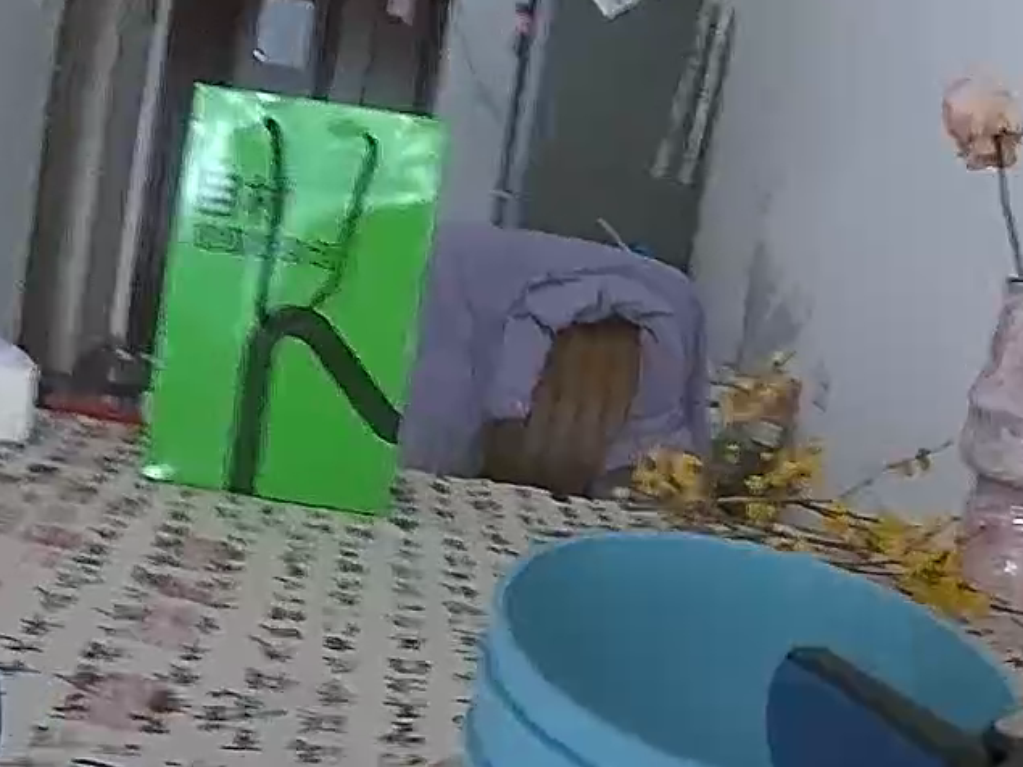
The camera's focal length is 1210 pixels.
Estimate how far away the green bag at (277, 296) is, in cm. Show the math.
True size ≈ 18.0 cm
Edges: (164, 279), (416, 318)
Size in the image = sqrt((416 - 164)^2 + (318 - 279)^2) = 255 px
Depth = focal length * true size / size in the image = 1210 * 18.0 / 255 = 85.4 cm
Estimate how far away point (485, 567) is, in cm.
77.9
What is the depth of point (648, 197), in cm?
356.0
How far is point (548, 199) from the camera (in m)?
3.575
